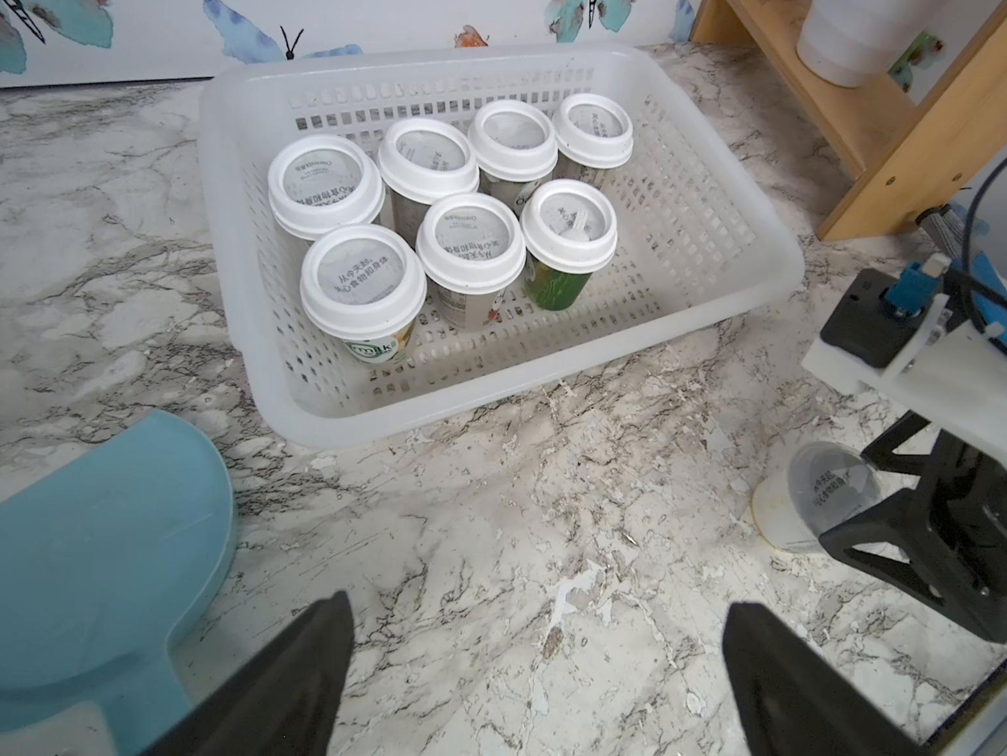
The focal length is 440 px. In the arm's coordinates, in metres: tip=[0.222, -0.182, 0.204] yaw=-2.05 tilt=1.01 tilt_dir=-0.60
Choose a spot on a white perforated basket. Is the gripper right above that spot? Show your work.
White perforated basket: pixel (443, 395)
Going straight down, the gripper lands at: (477, 637)
Error right in the image: about -0.030 m
Error up in the image: about 0.094 m
Image right, in the arm's axes = (cos(yaw), sin(yaw)) = (cos(-2.05), sin(-2.05)) = (-0.461, -0.887)
Image up, in the arm's axes = (-sin(yaw), cos(yaw)) = (0.887, -0.461)
Move = error right * image right + error up * image up = -0.030 * (-0.461, -0.887) + 0.094 * (0.887, -0.461) = (0.097, -0.017) m
New position = tip + move = (0.222, -0.182) + (0.097, -0.017) = (0.319, -0.199) m
Length of the move = sqrt(0.097^2 + (-0.017)^2) = 0.098 m
Lined up (within 0.02 m)? 0.098 >= 0.02, so no
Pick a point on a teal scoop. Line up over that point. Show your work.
Teal scoop: pixel (63, 538)
Going straight down, the gripper lands at: (477, 637)
Error right in the image: about -0.234 m
Error up in the image: about 0.045 m
Image right, in the arm's axes = (cos(yaw), sin(yaw)) = (cos(-2.05), sin(-2.05)) = (-0.461, -0.887)
Image up, in the arm's axes = (-sin(yaw), cos(yaw)) = (0.887, -0.461)
Move = error right * image right + error up * image up = -0.234 * (-0.461, -0.887) + 0.045 * (0.887, -0.461) = (0.148, 0.187) m
New position = tip + move = (0.222, -0.182) + (0.148, 0.187) = (0.370, 0.005) m
Length of the move = sqrt(0.148^2 + 0.187^2) = 0.238 m
Lined up to begin with (within 0.02 m)? 0.238 >= 0.02, so no
